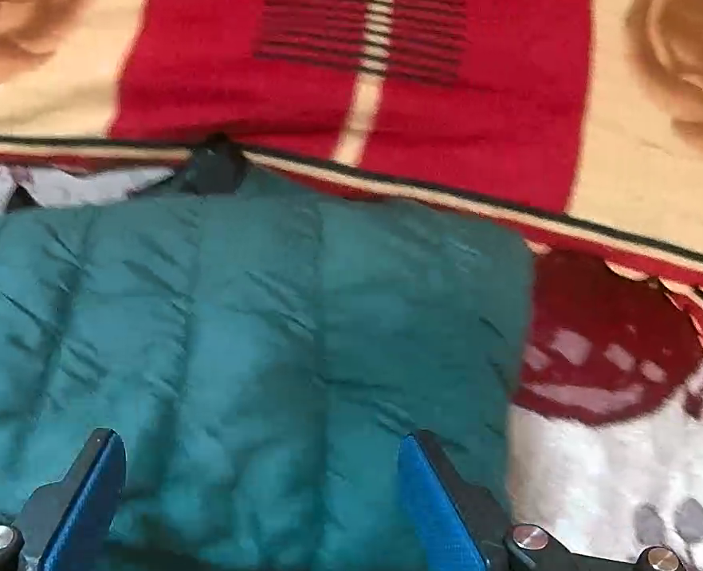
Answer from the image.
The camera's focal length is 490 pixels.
is the camera less than 0.2 m away from point x=474, y=201
=> no
Measure point x=474, y=201 to point x=529, y=283, straight line. Measure in m. Just the number.
=> 0.082
camera to point x=646, y=517 longer than camera to point x=231, y=20?
=> no
From this vantage point, how far off is point x=147, y=124? Measure in m. Just the number.
=> 0.255
Which of point x=132, y=428 and point x=529, y=283 is the camera farther from?
=> point x=529, y=283
depth from camera for point x=599, y=541
Measure in m. Just the number.
=> 0.175
